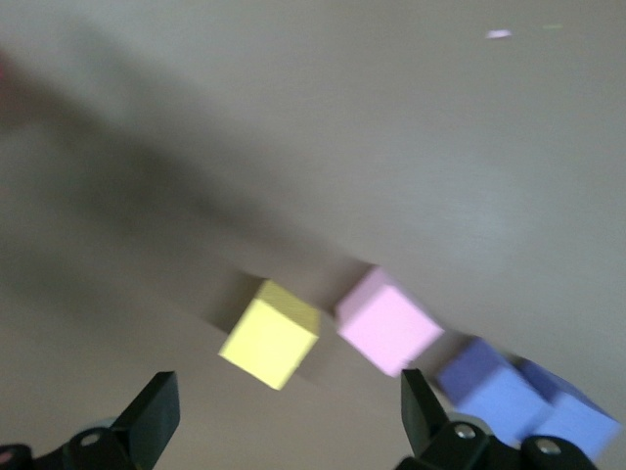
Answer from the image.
What is the distance between the yellow block @ <271, 333> and the pink block @ <389, 321>, measured point to point in cm?
10.0 cm.
What is the distance between the spot at <328, 68> and the spot at <487, 178>, measured point to point in cm?
17.8 cm.
What is the distance between the spot at <81, 326> and the spot at <281, 203>, measured point to point in cm?
24.8 cm.
